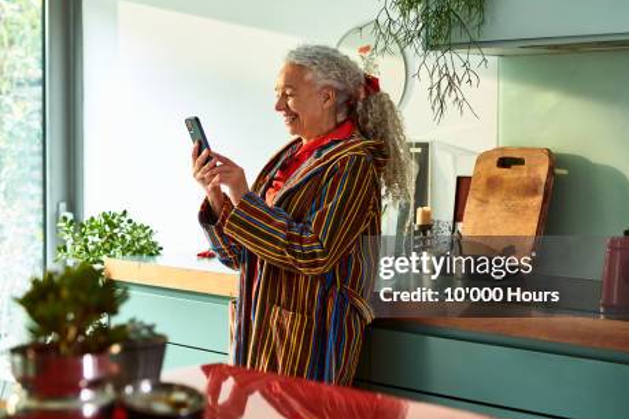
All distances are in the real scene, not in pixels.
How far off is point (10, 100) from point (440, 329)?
2711 millimetres

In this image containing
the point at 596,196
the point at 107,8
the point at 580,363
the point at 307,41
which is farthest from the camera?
the point at 107,8

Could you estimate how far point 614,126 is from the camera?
3308 millimetres

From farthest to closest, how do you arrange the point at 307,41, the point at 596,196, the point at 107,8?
the point at 107,8, the point at 307,41, the point at 596,196

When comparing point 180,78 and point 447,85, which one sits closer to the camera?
point 447,85

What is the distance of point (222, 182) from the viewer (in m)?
2.85

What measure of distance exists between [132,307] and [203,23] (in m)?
1.28

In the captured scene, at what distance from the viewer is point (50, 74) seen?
498 centimetres

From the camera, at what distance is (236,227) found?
2787 millimetres

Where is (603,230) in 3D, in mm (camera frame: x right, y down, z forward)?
(882, 64, 3324)

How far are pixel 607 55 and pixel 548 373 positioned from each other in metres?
1.09

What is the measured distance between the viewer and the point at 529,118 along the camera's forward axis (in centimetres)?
347

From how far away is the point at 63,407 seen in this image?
1308 millimetres

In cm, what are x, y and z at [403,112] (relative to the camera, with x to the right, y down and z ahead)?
(31, -34, 376)

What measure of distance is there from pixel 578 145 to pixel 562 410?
0.97 m

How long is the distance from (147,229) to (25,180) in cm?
102

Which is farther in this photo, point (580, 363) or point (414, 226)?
point (414, 226)

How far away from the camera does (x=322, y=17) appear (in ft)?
13.1

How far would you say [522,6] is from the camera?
3038 millimetres

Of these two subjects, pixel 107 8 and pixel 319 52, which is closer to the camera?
pixel 319 52

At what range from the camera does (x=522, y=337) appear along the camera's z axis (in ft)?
9.18

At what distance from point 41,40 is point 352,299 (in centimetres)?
267

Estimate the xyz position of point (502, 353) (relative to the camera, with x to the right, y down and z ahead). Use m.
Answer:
(0.49, 0.38, 2.84)
